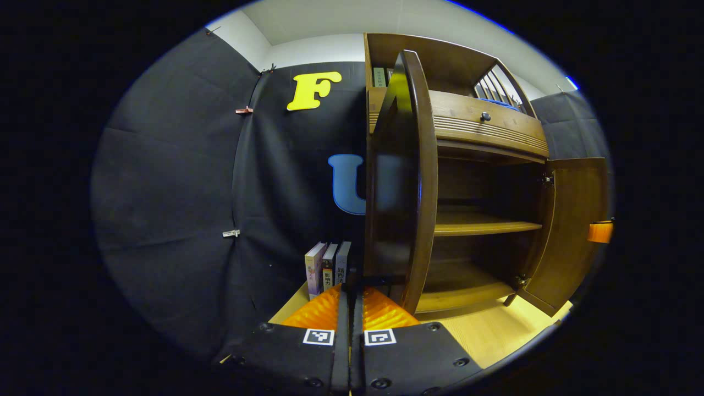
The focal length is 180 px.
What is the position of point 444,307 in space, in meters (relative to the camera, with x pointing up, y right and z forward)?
(-0.375, 0.292, 0.390)

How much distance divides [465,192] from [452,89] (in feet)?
2.011

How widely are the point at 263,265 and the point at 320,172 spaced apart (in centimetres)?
65.5

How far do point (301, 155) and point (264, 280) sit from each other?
2.686 ft

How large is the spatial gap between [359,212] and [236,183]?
0.626 m

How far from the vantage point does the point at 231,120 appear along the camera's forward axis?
633mm

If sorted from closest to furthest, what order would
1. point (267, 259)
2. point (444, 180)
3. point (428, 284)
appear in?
point (428, 284) < point (444, 180) < point (267, 259)

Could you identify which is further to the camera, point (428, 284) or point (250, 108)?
point (250, 108)

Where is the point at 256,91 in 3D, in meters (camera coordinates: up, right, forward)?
(0.714, -0.542, 0.715)

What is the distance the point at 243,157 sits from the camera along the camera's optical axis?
73.5 cm

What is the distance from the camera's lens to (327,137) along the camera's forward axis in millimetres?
787

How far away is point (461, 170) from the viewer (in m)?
0.664

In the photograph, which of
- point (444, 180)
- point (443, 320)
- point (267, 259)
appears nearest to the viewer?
point (443, 320)

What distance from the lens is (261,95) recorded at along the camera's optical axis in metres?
0.740

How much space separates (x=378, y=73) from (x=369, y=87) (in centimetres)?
34.9

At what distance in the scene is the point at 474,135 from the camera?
0.308 metres

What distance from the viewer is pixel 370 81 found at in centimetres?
36.9

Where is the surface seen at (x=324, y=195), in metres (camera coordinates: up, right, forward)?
(0.026, -0.119, 0.812)

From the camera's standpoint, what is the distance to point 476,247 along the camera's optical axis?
2.261ft

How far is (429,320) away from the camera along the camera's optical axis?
0.409 metres

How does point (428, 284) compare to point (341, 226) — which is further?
point (341, 226)

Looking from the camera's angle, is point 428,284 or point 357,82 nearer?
point 428,284

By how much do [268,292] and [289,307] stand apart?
19.78 inches
